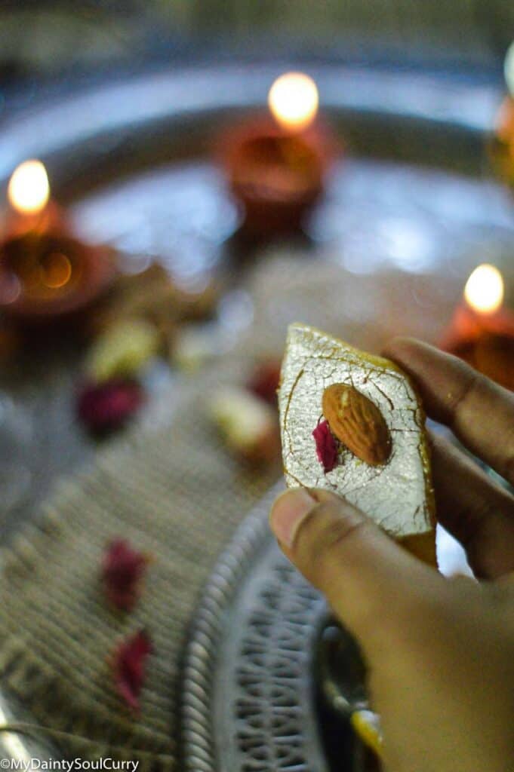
Out of the clay diya lamp at pixel [278, 159] and the dried rose petal at pixel [131, 667], the one further from the camera is the clay diya lamp.
Measured along its longest side, the dried rose petal at pixel [131, 667] is about 2.6 cm.
The 3D distance between the dried rose petal at pixel [131, 667] and the clay diya lamp at pixel [278, 159] comes to 30.2 cm.
The estimated length of the clay diya lamp at pixel [278, 159] is 8.8 cm.
To grasp the clay diya lamp at pixel [278, 159], the gripper must open about 5.7 cm.
